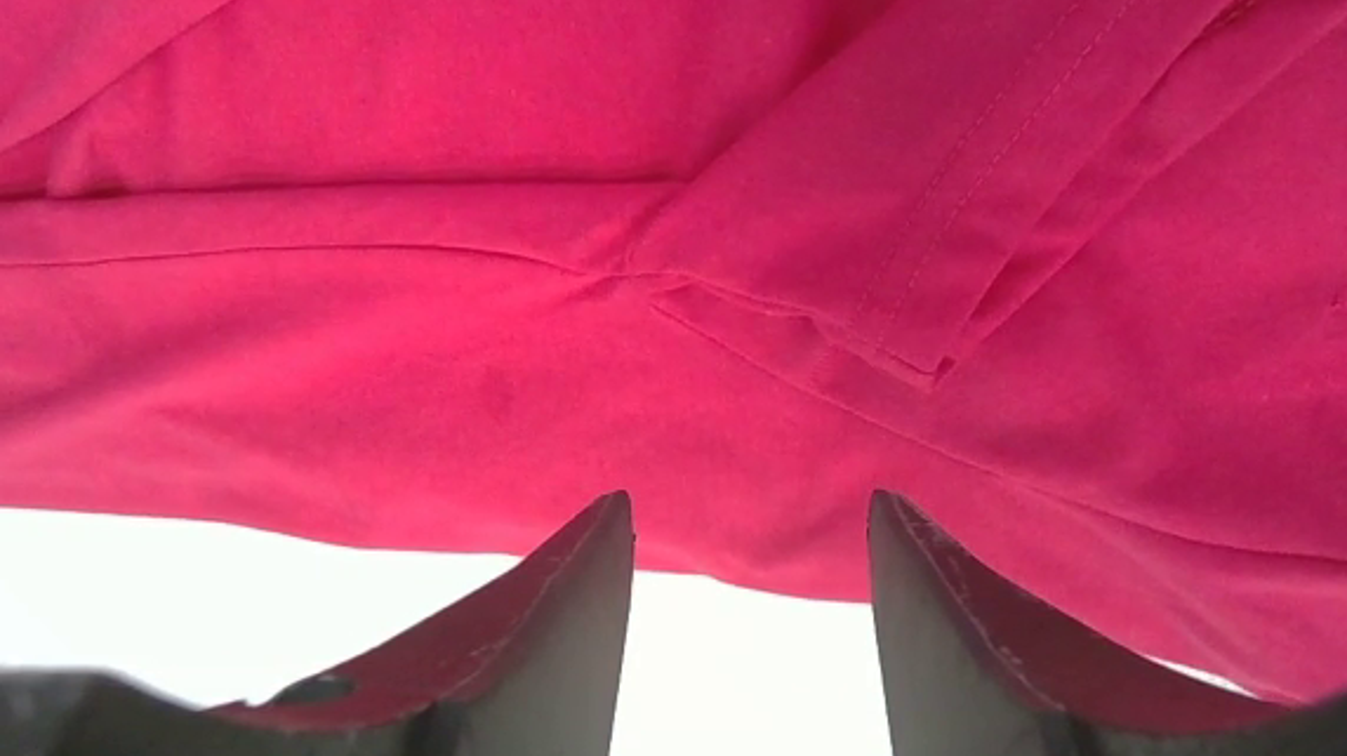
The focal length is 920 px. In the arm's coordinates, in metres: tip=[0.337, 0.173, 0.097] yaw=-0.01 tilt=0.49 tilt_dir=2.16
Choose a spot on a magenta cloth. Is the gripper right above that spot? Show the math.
Magenta cloth: pixel (474, 180)
Where the gripper would land: (835, 351)
Offset right in the image ≈ -0.094 m
Offset up in the image ≈ 0.029 m
Image right, in the arm's axes = (cos(yaw), sin(yaw)) = (cos(-0.01), sin(-0.01)) = (1.000, -0.010)
Image up, in the arm's axes = (-sin(yaw), cos(yaw)) = (0.010, 1.000)
Move = offset right × image right + offset up × image up = -0.094 × (1.000, -0.010) + 0.029 × (0.010, 1.000) = (-0.094, 0.030) m
New position = tip + move = (0.337, 0.173) + (-0.094, 0.030) = (0.243, 0.203) m
Length of the move = √((-0.094)² + 0.030²) = 0.099 m
Lined up (within 0.02 m)? 0.099 ≥ 0.02, so no
